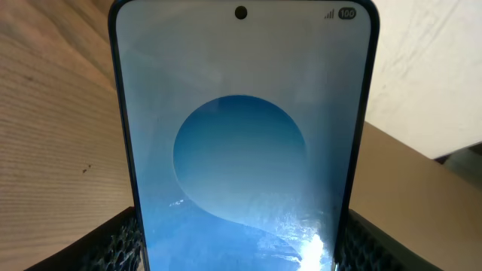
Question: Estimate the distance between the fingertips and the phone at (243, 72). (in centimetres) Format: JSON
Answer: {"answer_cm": 5.8}

